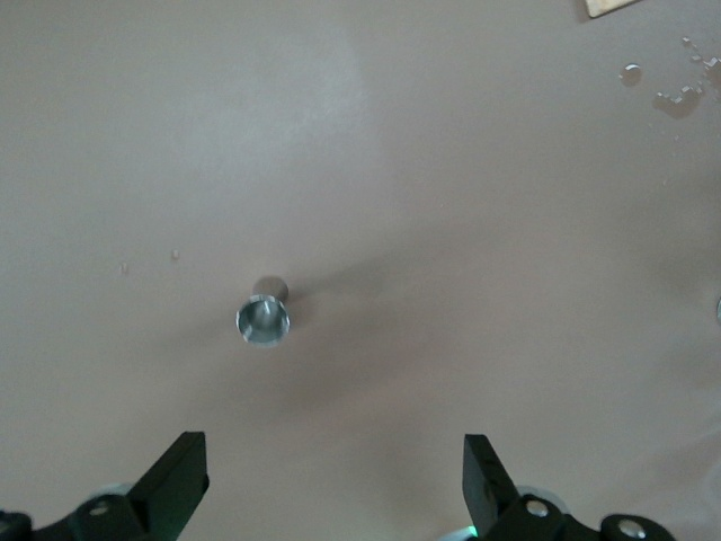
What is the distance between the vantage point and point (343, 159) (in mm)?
499

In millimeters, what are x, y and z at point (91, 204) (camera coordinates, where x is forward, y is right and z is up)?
(464, -292, 75)

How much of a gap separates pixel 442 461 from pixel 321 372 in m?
0.217

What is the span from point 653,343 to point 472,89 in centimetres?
44.2

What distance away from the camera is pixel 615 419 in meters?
0.636

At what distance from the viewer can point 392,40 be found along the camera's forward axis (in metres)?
0.483

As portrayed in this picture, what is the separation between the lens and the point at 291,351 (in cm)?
53.3

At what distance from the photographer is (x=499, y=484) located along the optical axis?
115 millimetres

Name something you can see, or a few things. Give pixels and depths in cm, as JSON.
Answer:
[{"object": "jigger", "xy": [263, 318], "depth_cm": 50.3}]

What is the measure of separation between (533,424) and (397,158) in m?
0.414

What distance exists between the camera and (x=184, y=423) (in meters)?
0.528

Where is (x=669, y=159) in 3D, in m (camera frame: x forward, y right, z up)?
(0.568, 0.401, 0.152)

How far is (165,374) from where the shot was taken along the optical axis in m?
0.512

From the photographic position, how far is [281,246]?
0.507 metres

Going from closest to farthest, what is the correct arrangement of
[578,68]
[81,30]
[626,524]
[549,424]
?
[626,524] < [81,30] < [578,68] < [549,424]

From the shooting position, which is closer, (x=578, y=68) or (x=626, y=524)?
(x=626, y=524)

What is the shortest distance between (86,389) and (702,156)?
2.717 ft

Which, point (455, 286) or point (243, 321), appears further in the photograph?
point (455, 286)
